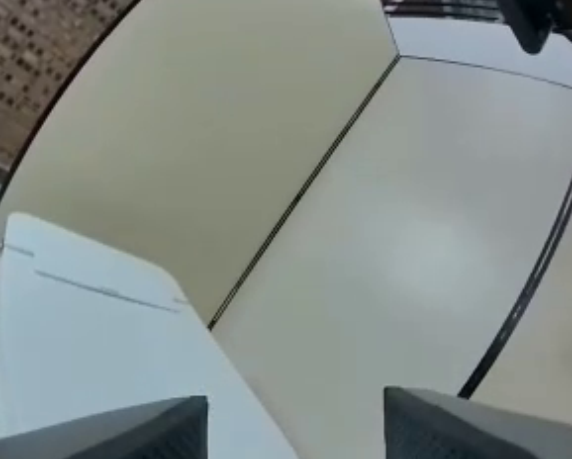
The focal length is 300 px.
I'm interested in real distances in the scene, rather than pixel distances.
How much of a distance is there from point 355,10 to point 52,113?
41.53 inches

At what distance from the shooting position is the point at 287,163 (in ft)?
3.651

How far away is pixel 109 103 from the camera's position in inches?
25.35

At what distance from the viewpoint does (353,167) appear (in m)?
1.135

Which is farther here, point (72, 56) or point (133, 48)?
point (72, 56)

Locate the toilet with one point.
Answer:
(105,347)

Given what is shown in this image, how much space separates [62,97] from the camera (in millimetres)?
566

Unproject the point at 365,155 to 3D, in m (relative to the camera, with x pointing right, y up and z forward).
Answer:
(0.307, 0.293, 1.128)

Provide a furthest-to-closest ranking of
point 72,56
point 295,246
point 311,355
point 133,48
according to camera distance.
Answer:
point 72,56 → point 295,246 → point 311,355 → point 133,48

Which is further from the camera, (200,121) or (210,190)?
(210,190)

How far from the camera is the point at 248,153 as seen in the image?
0.981 m

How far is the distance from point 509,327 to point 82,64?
1.232 metres

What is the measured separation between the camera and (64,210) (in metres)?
0.669

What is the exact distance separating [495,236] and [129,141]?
1.044m

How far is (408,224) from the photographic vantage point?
0.919 metres

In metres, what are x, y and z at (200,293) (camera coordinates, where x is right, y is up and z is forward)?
(-0.325, -0.243, 1.094)

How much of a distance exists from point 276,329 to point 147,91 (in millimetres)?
838

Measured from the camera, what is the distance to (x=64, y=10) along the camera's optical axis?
1.389 metres
